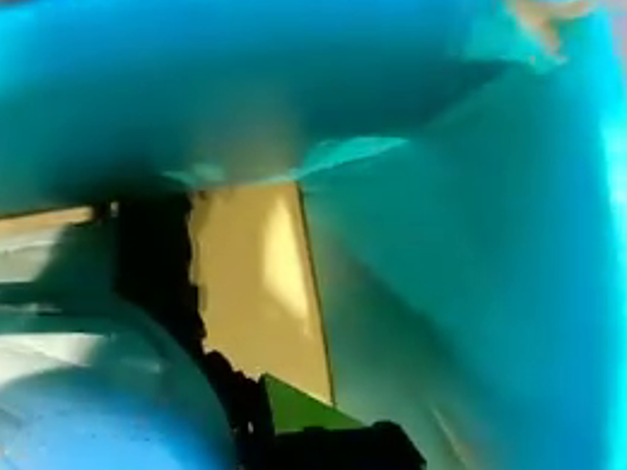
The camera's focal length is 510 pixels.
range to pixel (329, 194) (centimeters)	14
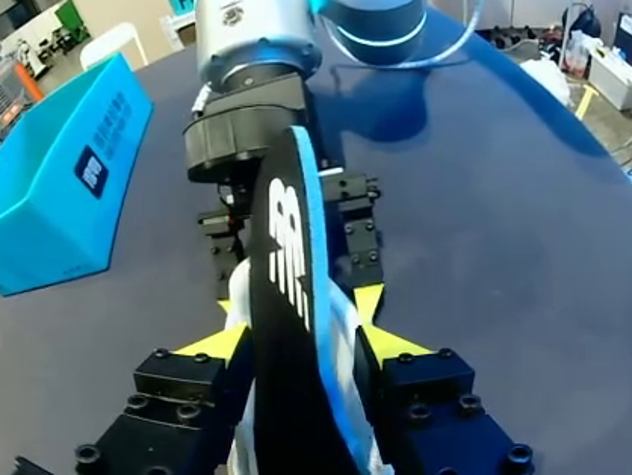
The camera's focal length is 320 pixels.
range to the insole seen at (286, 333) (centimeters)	10
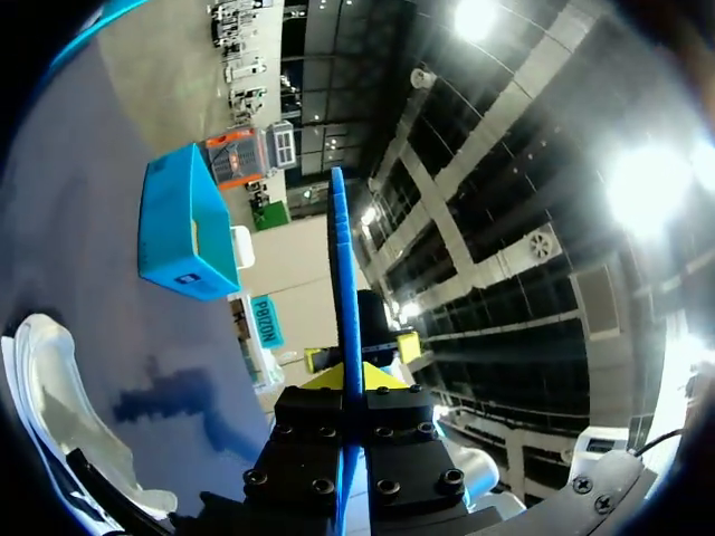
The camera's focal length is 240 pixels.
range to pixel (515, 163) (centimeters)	427
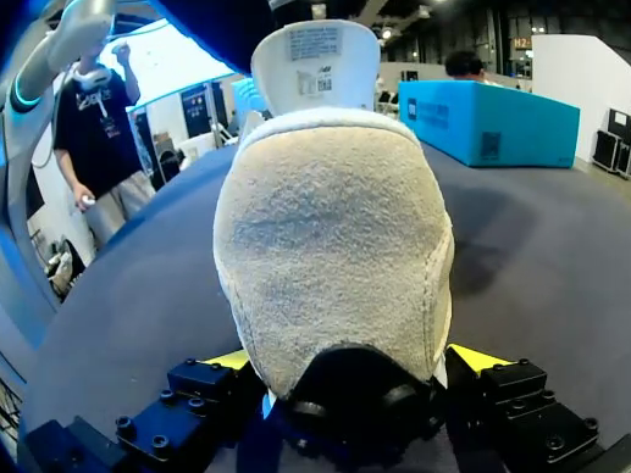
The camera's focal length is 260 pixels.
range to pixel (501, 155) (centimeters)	33
